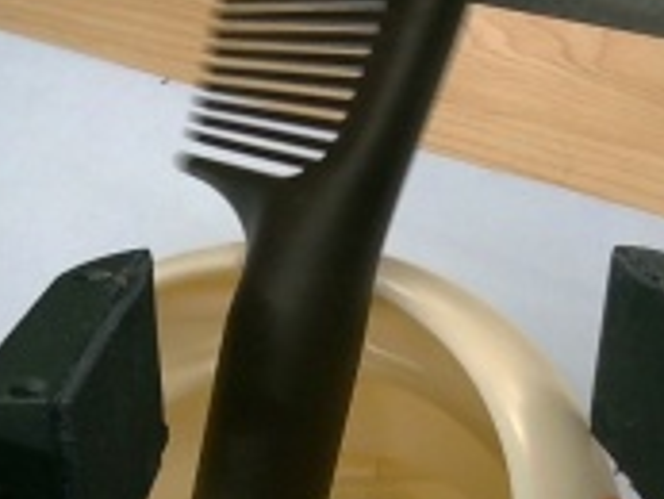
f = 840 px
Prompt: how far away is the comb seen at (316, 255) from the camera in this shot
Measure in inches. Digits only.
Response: 3.5

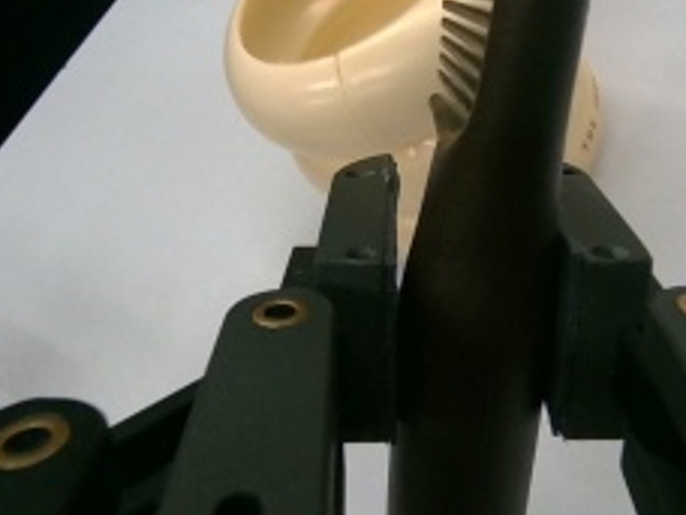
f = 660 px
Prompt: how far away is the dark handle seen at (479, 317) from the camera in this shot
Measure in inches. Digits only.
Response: 3.1

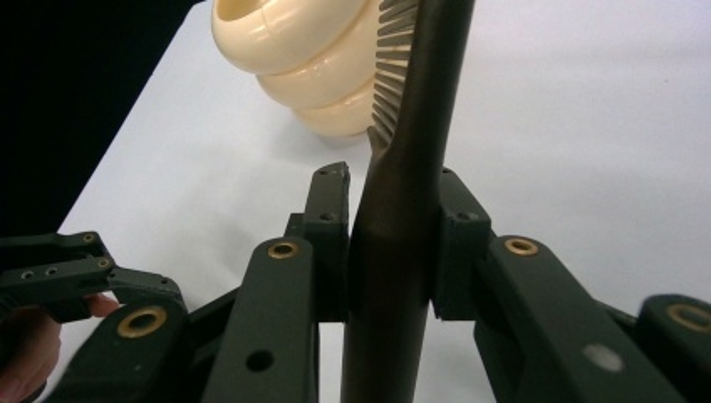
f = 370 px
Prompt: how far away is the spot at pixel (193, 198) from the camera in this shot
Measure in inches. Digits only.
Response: 12.6

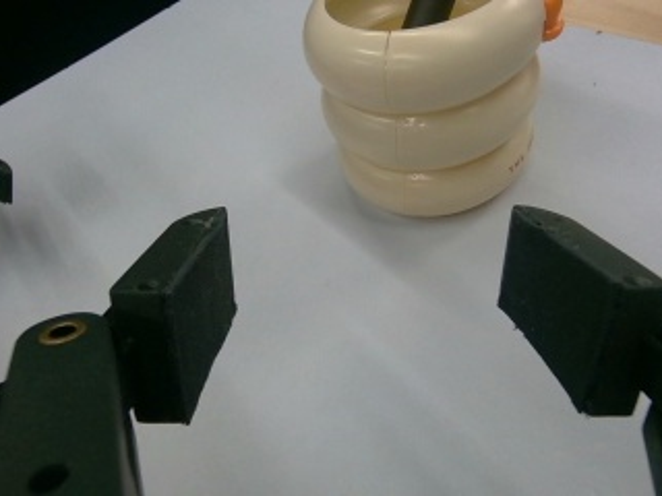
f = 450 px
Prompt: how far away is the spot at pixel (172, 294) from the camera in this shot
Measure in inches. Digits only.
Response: 2.8

